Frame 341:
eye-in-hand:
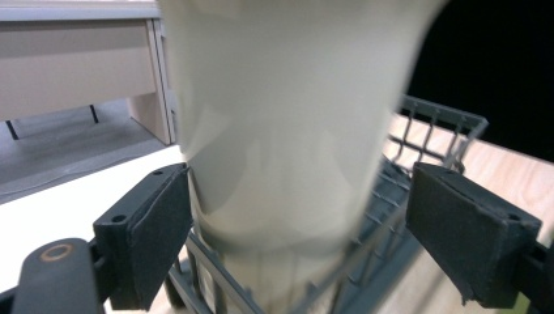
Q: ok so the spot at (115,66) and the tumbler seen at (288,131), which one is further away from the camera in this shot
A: spot at (115,66)
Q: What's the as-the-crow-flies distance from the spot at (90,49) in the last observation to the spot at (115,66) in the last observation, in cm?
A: 12.1
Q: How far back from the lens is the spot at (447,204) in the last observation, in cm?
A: 7.7
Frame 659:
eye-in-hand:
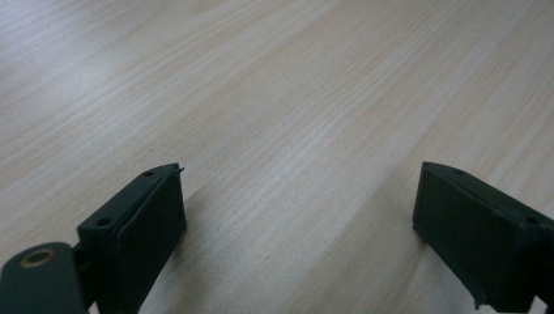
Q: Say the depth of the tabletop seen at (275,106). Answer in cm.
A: 12.8
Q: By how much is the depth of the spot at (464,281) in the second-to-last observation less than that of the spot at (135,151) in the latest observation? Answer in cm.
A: 4.4
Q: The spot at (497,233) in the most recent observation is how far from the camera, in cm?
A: 6.1
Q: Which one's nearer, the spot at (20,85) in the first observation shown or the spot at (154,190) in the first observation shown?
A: spot at (154,190) in the first observation shown
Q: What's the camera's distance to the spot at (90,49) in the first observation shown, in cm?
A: 126.4
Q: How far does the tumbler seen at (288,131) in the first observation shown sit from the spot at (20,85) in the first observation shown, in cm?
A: 156.8
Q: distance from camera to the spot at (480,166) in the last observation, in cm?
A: 11.4
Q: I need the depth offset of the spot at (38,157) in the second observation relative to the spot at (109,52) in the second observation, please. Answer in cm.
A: -3.0
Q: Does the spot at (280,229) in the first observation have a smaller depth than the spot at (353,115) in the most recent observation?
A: Yep.
